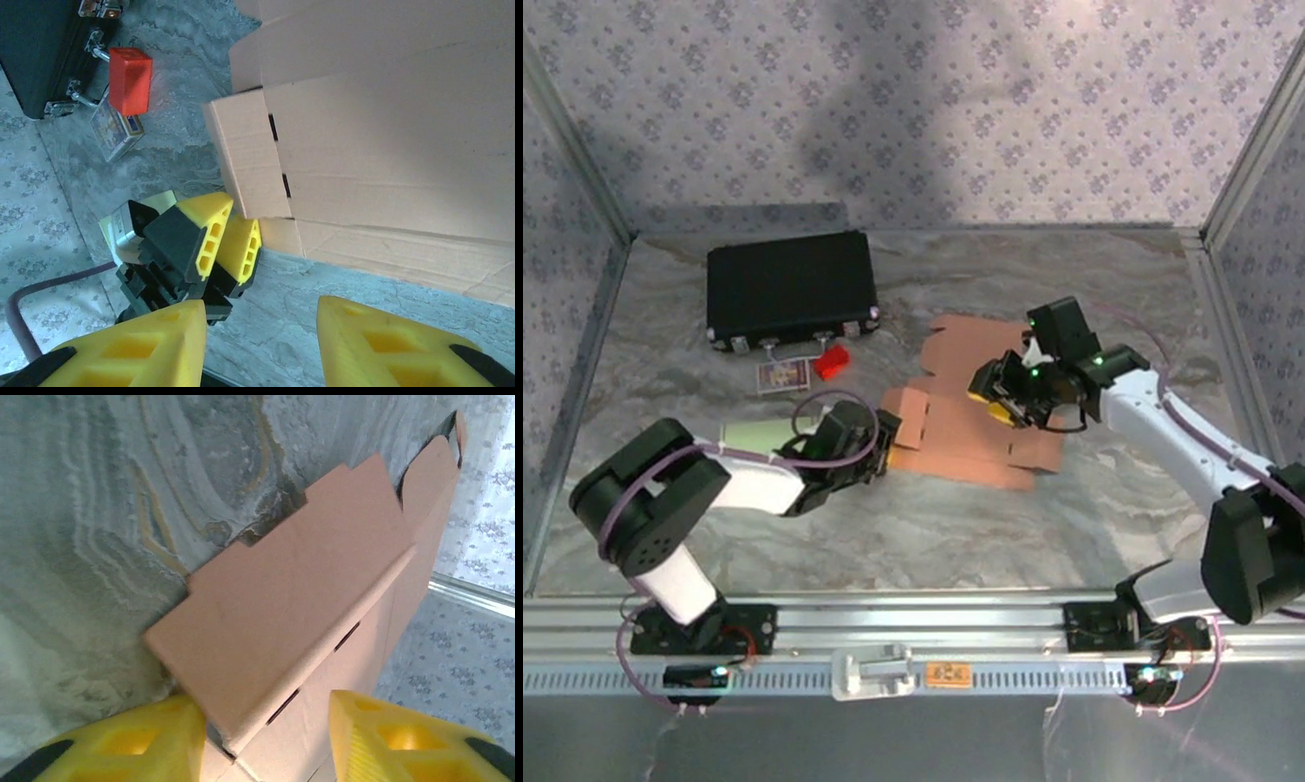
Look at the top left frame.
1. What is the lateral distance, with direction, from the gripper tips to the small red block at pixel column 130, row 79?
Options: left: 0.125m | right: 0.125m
left: 0.125m
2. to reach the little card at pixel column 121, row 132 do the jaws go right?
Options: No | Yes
No
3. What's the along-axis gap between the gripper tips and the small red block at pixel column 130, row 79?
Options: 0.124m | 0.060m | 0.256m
0.256m
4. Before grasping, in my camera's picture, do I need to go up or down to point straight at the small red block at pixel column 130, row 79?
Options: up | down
up
